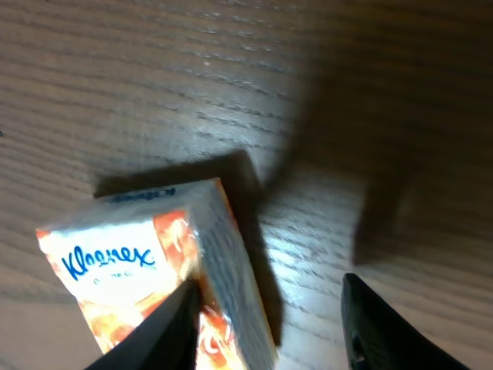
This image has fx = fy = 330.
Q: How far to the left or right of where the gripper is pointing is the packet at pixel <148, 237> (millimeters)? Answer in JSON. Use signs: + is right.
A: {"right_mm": -28}
